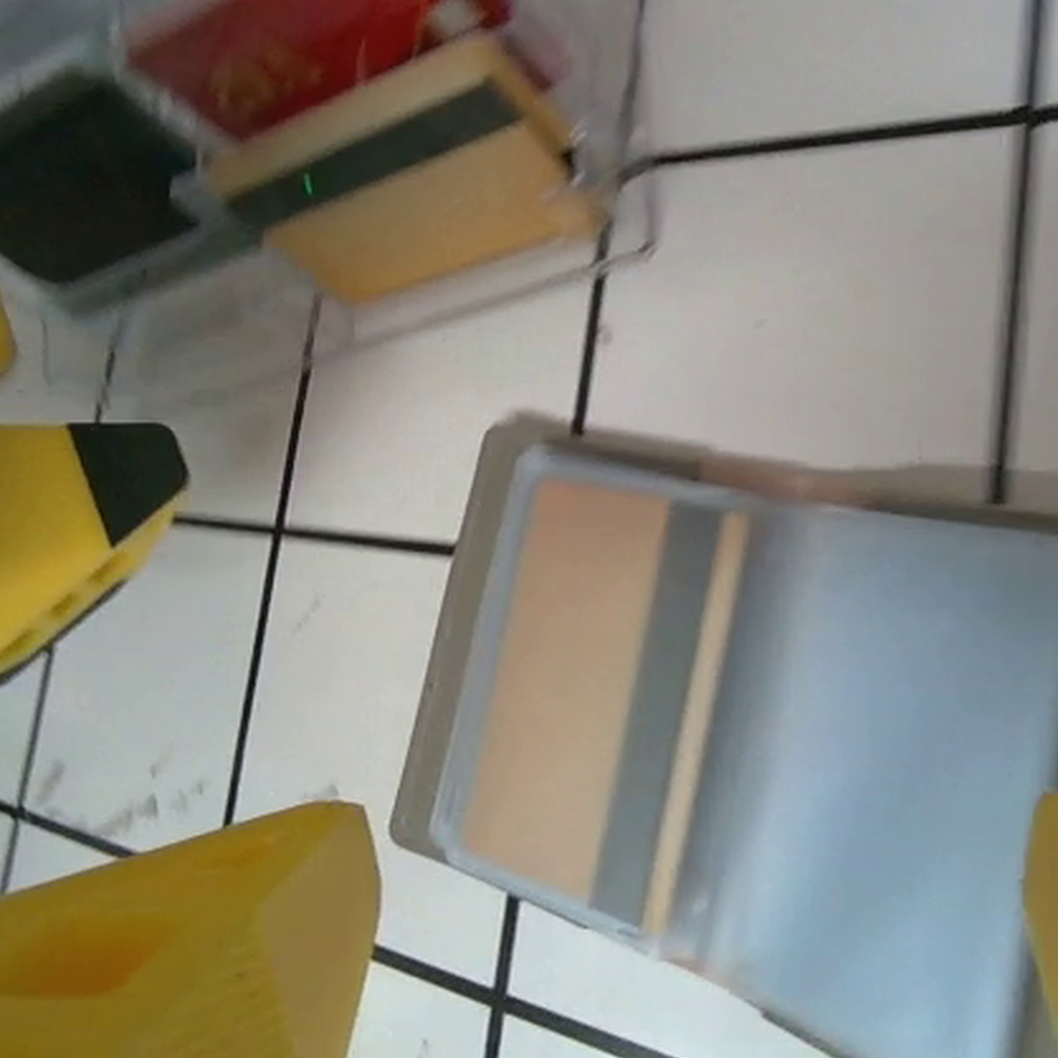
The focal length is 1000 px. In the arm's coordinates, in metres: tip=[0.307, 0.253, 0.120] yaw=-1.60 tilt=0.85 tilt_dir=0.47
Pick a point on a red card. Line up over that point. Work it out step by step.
Red card: at (315, 31)
Going straight down, the gripper lands at: (962, 796)
Error right in the image ~ -0.110 m
Error up in the image ~ 0.160 m
Image right, in the arm's axes = (cos(yaw), sin(yaw)) = (cos(-1.60), sin(-1.60)) = (-0.029, -1.000)
Image up, in the arm's axes = (-sin(yaw), cos(yaw)) = (1.000, -0.029)
Move = error right * image right + error up * image up = -0.110 * (-0.029, -1.000) + 0.160 * (1.000, -0.029) = (0.163, 0.105) m
New position = tip + move = (0.307, 0.253) + (0.163, 0.105) = (0.470, 0.358) m
Length of the move = sqrt(0.163**2 + 0.105**2) = 0.194 m
Lined up to begin with (within 0.02 m)? 0.194 >= 0.02, so no
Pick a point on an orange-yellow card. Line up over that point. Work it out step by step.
Orange-yellow card: at (413, 183)
Going straight down, the gripper lands at: (962, 796)
Error right in the image ~ -0.108 m
Error up in the image ~ 0.138 m
Image right, in the arm's axes = (cos(yaw), sin(yaw)) = (cos(-1.60), sin(-1.60)) = (-0.029, -1.000)
Image up, in the arm's axes = (-sin(yaw), cos(yaw)) = (1.000, -0.029)
Move = error right * image right + error up * image up = -0.108 * (-0.029, -1.000) + 0.138 * (1.000, -0.029) = (0.141, 0.104) m
New position = tip + move = (0.307, 0.253) + (0.141, 0.104) = (0.448, 0.357) m
Length of the move = sqrt(0.141**2 + 0.104**2) = 0.175 m
Lined up to begin with (within 0.02 m)? 0.175 >= 0.02, so no
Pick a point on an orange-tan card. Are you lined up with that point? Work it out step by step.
Orange-tan card: at (565, 687)
Going straight down, the gripper lands at: (962, 796)
Error right in the image ~ -0.083 m
Error up in the image ~ 0.023 m
Image right, in the arm's axes = (cos(yaw), sin(yaw)) = (cos(-1.60), sin(-1.60)) = (-0.029, -1.000)
Image up, in the arm's axes = (-sin(yaw), cos(yaw)) = (1.000, -0.029)
Move = error right * image right + error up * image up = -0.083 * (-0.029, -1.000) + 0.023 * (1.000, -0.029) = (0.025, 0.082) m
New position = tip + move = (0.307, 0.253) + (0.025, 0.082) = (0.332, 0.335) m
Length of the move = sqrt(0.025**2 + 0.082**2) = 0.086 m
Lined up (within 0.02 m)? 0.086 >= 0.02, so no
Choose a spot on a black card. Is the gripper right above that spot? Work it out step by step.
Black card: at (44, 183)
Going straight down, the gripper lands at: (962, 796)
Error right in the image ~ -0.211 m
Error up in the image ~ 0.154 m
Image right, in the arm's axes = (cos(yaw), sin(yaw)) = (cos(-1.60), sin(-1.60)) = (-0.029, -1.000)
Image up, in the arm's axes = (-sin(yaw), cos(yaw)) = (1.000, -0.029)
Move = error right * image right + error up * image up = -0.211 * (-0.029, -1.000) + 0.154 * (1.000, -0.029) = (0.160, 0.207) m
New position = tip + move = (0.307, 0.253) + (0.160, 0.207) = (0.467, 0.460) m
Length of the move = sqrt(0.160**2 + 0.207**2) = 0.262 m
Lined up (within 0.02 m)? 0.262 >= 0.02, so no
